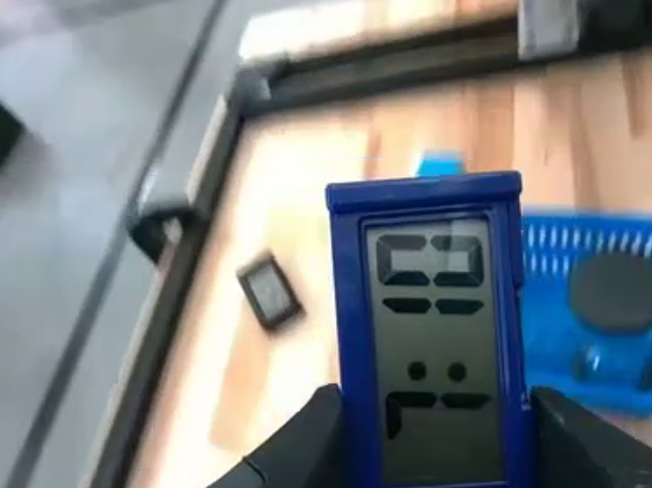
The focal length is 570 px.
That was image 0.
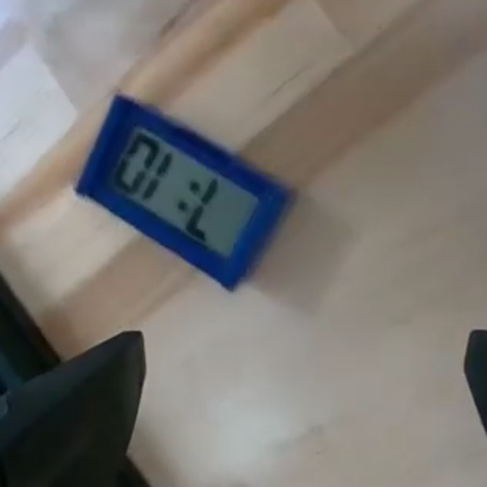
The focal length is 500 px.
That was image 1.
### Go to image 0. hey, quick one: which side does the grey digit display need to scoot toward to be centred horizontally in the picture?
Left.

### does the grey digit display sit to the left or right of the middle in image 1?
Left.

